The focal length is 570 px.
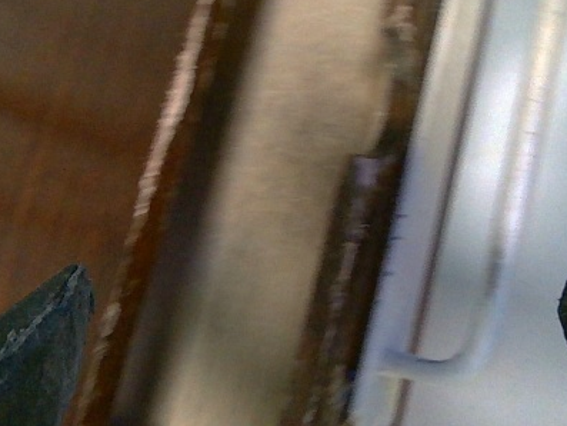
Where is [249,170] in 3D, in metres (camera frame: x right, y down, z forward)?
(-0.015, -0.018, 0.247)

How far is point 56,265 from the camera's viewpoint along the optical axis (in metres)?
0.21

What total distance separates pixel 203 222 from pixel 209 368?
6.0cm

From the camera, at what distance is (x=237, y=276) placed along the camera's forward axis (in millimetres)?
239

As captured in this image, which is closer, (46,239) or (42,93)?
(46,239)

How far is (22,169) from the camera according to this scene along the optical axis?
0.805ft

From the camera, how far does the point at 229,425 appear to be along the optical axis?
225 millimetres

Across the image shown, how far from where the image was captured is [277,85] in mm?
250

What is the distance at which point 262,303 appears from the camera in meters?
0.23

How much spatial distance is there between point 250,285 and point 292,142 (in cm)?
6.1

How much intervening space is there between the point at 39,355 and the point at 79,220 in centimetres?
13.7

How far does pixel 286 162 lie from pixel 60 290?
0.517 ft

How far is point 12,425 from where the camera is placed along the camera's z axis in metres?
0.08

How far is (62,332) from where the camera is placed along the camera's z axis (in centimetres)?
8.7

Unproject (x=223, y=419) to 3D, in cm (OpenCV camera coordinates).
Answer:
(-2.4, 8.1, 22.7)

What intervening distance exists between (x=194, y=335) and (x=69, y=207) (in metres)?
0.07

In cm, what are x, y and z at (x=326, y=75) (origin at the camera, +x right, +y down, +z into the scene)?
(1.8, -5.8, 23.7)

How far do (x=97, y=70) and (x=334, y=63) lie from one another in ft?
0.32

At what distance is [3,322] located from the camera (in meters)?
0.08
